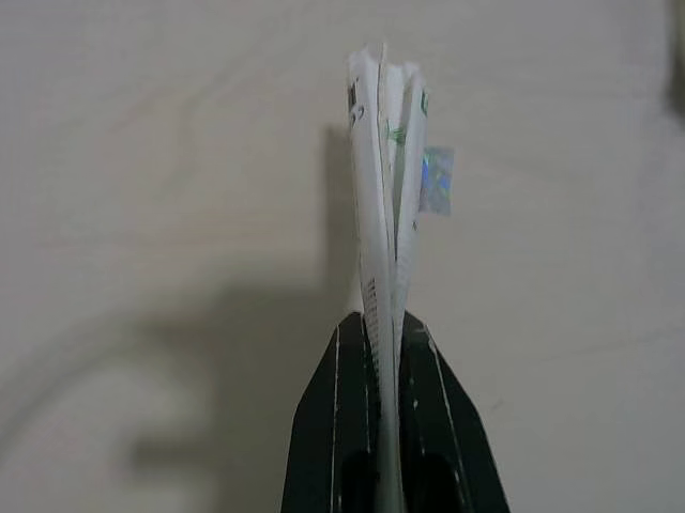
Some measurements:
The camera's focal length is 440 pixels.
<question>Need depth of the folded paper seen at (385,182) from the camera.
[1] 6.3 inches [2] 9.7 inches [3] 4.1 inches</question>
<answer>[3] 4.1 inches</answer>
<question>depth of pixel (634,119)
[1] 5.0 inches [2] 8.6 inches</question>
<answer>[2] 8.6 inches</answer>
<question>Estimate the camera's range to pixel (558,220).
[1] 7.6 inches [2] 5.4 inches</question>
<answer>[1] 7.6 inches</answer>
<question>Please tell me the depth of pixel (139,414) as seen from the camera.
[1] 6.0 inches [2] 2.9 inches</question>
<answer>[1] 6.0 inches</answer>
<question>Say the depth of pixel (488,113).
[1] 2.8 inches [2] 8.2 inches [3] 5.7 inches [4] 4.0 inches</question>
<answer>[2] 8.2 inches</answer>
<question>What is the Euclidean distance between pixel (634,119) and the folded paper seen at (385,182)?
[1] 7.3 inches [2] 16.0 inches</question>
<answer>[1] 7.3 inches</answer>
